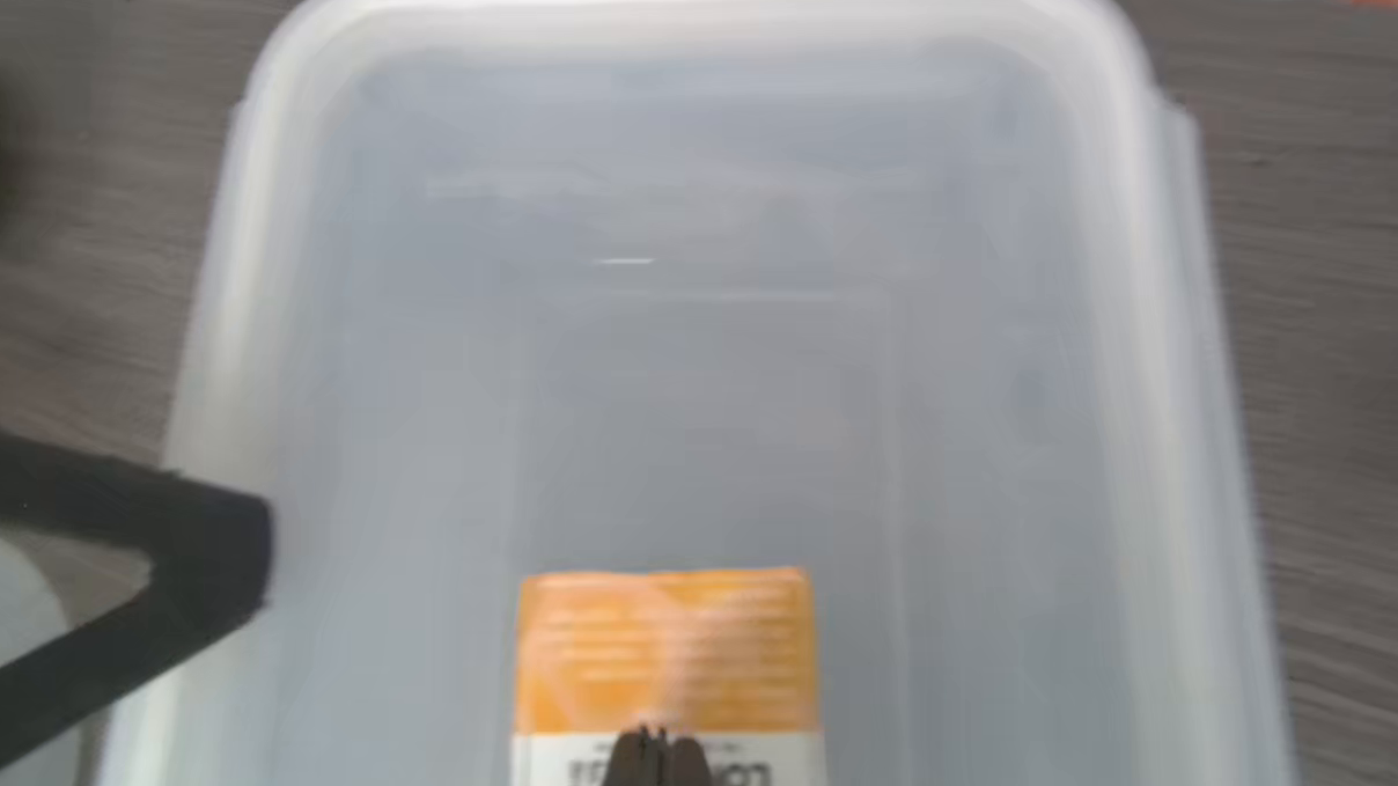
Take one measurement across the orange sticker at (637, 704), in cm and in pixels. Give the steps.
Physical size ≈ 3.8 cm
Opposite edges: (513, 707), (819, 702)
Size in pixels = √((819 − 513)² + (707 − 702)²) = 306 px
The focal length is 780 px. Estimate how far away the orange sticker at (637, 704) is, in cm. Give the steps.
Depth = focal length × physical size / size in pixels = 780 × 3.8 / 306 = 9.7 cm
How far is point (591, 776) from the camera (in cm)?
9.4
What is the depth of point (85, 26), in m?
0.35
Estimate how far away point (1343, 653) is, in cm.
17.6
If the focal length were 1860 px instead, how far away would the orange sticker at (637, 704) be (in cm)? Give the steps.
Depth = focal length × physical size / size in pixels = 1860 × 3.8 / 306 = 23.1 cm
